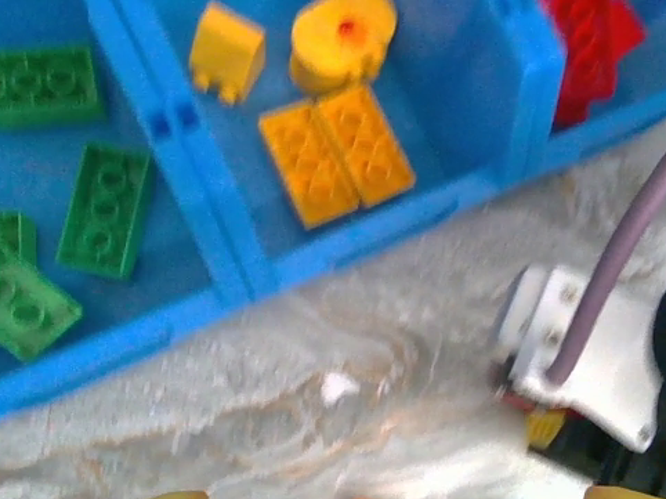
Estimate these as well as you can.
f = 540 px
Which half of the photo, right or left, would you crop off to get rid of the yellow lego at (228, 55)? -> Left.
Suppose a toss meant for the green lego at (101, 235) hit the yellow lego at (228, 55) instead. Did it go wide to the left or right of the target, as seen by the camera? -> Right.
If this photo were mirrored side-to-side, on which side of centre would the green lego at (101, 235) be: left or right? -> Right.
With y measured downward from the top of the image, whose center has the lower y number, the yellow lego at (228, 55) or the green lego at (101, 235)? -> The yellow lego.
